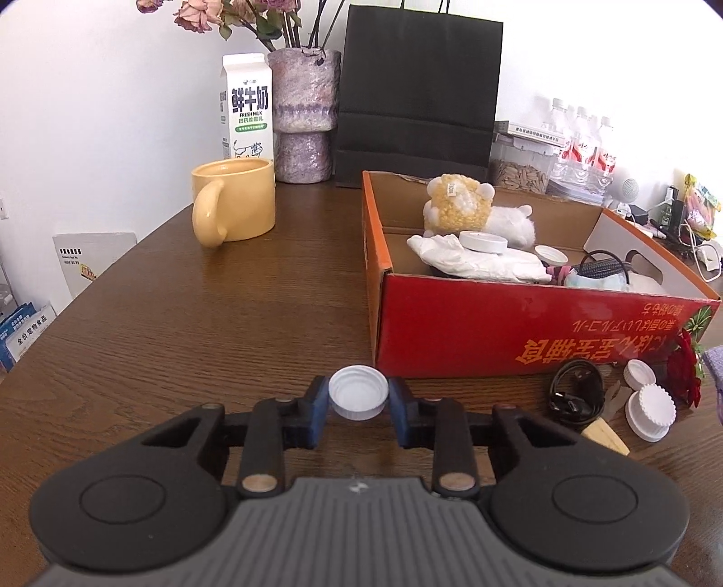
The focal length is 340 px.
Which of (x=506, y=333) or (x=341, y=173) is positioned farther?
(x=341, y=173)

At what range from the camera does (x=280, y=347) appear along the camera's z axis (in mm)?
214

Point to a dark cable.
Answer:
(556, 399)

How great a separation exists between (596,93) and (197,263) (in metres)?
0.785

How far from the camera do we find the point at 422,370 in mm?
190

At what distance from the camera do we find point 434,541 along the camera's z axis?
4.3 cm

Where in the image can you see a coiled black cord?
[579,398]

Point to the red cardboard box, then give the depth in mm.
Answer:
(520, 330), 172 mm

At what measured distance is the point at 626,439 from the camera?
15.0 centimetres

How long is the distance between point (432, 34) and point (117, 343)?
572 millimetres

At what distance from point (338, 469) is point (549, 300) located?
0.451 ft

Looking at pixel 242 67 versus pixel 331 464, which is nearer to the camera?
pixel 331 464

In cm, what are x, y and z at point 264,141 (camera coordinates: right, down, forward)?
(-14.9, -25.1, 47.4)

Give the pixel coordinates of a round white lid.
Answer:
[482, 242]

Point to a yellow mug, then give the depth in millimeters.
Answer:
[235, 206], 320 millimeters

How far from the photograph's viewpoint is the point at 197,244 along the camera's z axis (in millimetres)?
336

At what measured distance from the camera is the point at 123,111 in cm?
55.5

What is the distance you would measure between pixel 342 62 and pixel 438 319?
504mm

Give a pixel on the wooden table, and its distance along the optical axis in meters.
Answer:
[226, 316], 0.236 meters

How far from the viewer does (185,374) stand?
18.7 cm

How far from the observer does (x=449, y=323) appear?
0.550 feet

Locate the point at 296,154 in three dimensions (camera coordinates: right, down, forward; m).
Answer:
(-0.106, -0.247, 0.525)

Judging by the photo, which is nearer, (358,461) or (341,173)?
(358,461)
